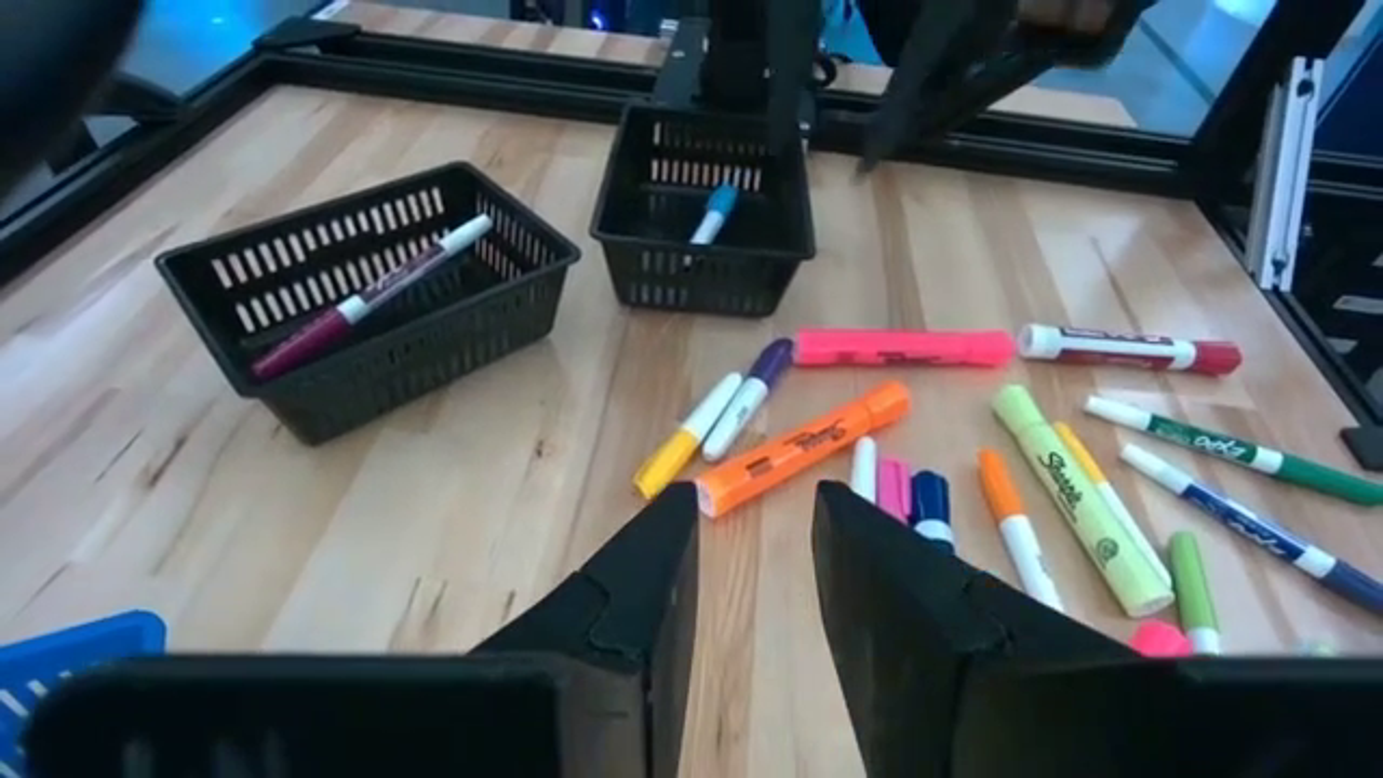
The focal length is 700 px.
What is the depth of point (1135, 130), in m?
0.550
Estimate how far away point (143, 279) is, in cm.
37.4
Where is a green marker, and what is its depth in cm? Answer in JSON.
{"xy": [1288, 467], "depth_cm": 33.1}
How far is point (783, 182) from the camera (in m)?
0.437
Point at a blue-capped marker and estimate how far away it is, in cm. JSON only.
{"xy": [930, 483], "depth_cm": 29.9}
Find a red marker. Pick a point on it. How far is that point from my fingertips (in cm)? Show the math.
Where the fingertips would meet: at (761, 518), depth ~ 11.0 cm
Red marker: at (828, 346), depth ~ 35.9 cm
Ahead = object depth - fingertip depth = 35.9 - 11.0 = 24.9 cm
Right of the fingertips ~ 5.8 cm
Down from the fingertips ~ -4.4 cm
Total distance = sqrt(ahead**2 + right**2 + down**2) = sqrt(24.9**2 + 5.8**2 + (-4.4)**2) = 25.9 cm
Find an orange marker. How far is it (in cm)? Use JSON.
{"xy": [766, 465], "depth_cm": 30.1}
